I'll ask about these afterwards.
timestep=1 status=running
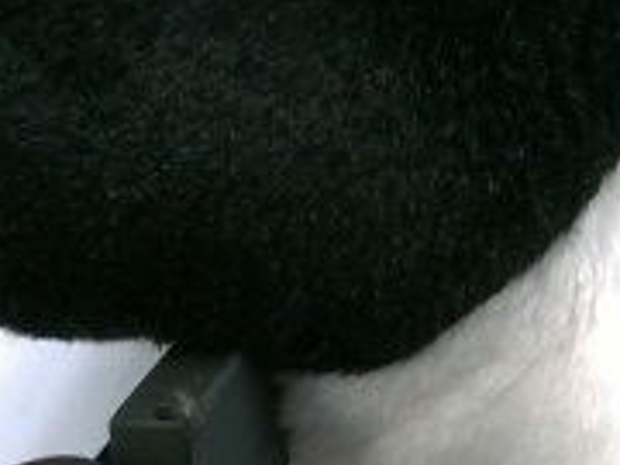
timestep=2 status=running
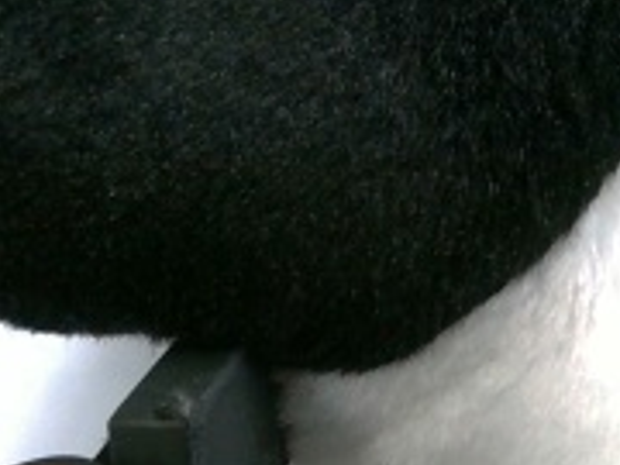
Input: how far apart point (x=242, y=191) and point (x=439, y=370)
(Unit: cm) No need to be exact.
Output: A string stretched from point (x=242, y=191) to point (x=439, y=370) would measure 3cm.
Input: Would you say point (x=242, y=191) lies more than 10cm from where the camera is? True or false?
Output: False
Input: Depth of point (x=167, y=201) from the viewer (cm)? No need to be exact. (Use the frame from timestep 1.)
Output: From the lens, point (x=167, y=201) is about 7cm away.
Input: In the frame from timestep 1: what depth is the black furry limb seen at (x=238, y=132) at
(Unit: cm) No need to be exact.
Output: From the lens, the black furry limb seen at (x=238, y=132) is about 7cm away.
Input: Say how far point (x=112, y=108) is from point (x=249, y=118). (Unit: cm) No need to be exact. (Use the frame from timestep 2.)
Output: distance from point (x=112, y=108) to point (x=249, y=118) is roughly 1cm
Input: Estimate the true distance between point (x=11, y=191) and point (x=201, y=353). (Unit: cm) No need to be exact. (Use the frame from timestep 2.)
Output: Between point (x=11, y=191) and point (x=201, y=353), the distance is 2cm.
